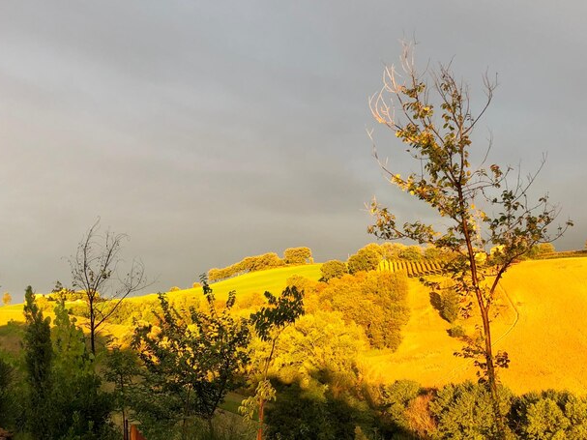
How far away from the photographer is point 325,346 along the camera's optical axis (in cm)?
3711

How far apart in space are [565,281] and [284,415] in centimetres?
5128

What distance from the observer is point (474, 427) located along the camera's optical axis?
22.2 meters

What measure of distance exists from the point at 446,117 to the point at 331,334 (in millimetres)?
30690

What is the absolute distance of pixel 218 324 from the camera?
13.4 m

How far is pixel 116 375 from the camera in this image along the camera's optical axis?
1318cm

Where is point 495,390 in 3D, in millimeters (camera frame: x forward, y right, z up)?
(8962, 4188, -3528)

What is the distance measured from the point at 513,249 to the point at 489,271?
1731mm

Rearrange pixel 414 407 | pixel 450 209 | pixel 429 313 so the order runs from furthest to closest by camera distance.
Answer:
1. pixel 429 313
2. pixel 414 407
3. pixel 450 209

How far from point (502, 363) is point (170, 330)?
9.15m

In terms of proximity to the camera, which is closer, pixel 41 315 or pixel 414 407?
pixel 41 315

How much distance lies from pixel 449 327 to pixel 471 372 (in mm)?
15013

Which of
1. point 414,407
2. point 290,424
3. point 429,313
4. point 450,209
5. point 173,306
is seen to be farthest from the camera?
point 429,313

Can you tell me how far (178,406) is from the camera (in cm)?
1178

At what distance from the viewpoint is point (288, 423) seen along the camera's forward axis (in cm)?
3253

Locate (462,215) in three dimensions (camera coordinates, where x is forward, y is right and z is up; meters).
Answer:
(9.53, 3.73, 0.10)

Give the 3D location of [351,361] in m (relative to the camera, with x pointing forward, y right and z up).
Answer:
(37.61, 5.04, -12.27)

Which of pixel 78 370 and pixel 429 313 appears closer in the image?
pixel 78 370

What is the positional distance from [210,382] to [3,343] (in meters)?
40.8

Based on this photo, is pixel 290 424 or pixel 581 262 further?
pixel 581 262

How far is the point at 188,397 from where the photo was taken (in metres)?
11.5

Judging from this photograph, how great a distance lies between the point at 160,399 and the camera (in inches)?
420

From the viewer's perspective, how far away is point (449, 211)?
31.5 ft
